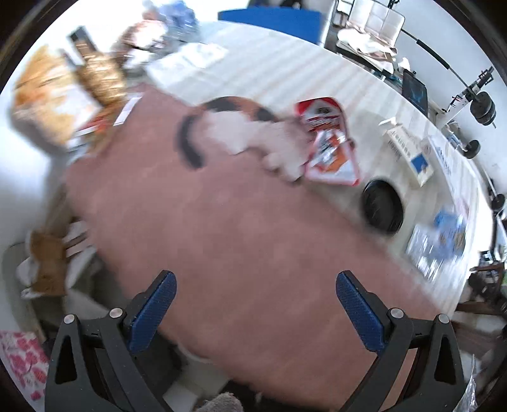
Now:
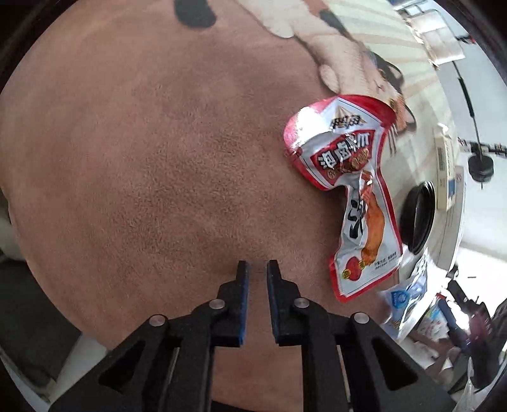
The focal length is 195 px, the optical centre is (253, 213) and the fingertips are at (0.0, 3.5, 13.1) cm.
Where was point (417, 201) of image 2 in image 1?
[374, 197]
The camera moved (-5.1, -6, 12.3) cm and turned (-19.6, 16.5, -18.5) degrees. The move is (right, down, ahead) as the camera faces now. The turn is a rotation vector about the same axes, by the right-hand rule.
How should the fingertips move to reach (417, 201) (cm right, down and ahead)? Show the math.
Same point in image 1: (374, 197)
Lens distortion: too large to triangulate
Estimated depth ≈ 16.1 cm
Right of the camera ≈ 18.4 cm
Down from the camera ≈ -1.4 cm
From the fingertips = (right, down, depth) - fingertips = (18.4, -1.4, 16.1) - (0.0, 3.5, 13.1) = (18.4, -4.9, 3.0) cm
Between the fingers? no
